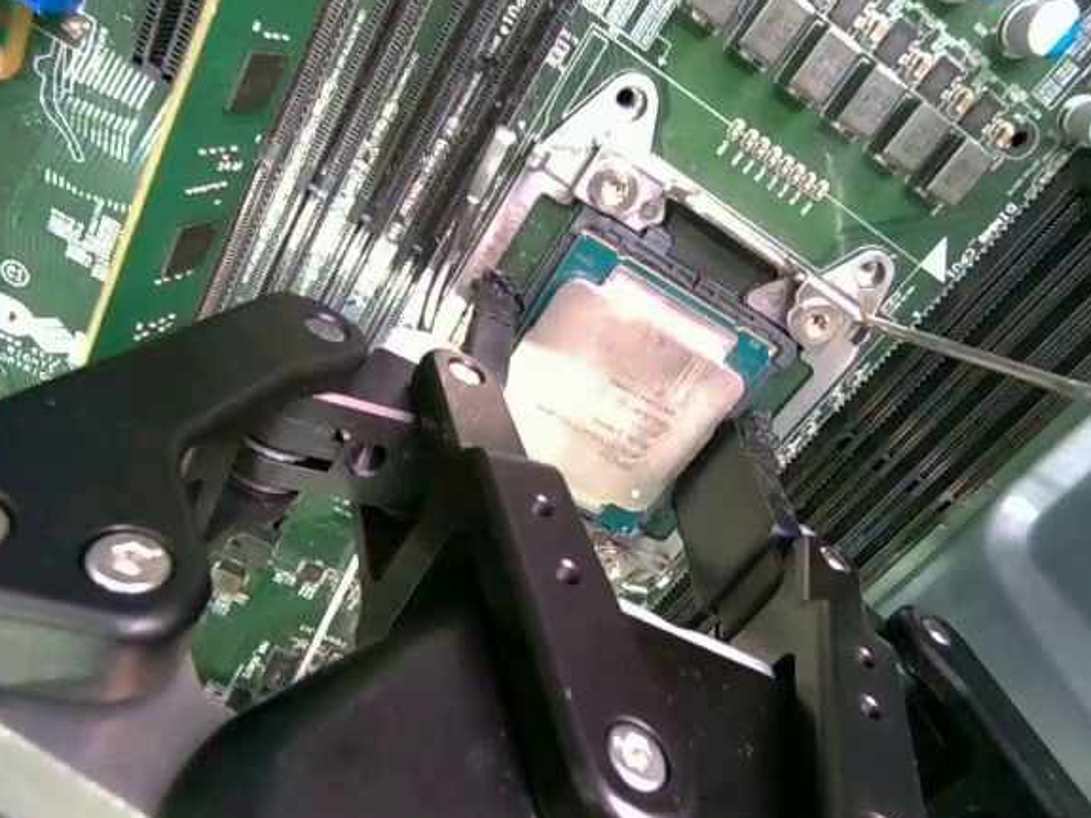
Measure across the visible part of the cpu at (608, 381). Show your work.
True span ≈ 4.3 cm
Opposite edges: (526, 330), (704, 442)
Span in pixels = sqrt((704 - 526)^2 + (442 - 330)^2) = 210 px
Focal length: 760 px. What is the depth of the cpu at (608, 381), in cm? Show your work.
Distance from the camera = focal length * true span / span in pixels = 760 * 4.3 / 210 = 15.6 cm
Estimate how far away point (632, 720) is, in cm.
6.5
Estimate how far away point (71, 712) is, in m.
0.058
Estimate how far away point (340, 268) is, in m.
0.140
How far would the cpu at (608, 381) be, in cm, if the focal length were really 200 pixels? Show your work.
Distance from the camera = focal length * true span / span in pixels = 200 * 4.3 / 210 = 4.1 cm
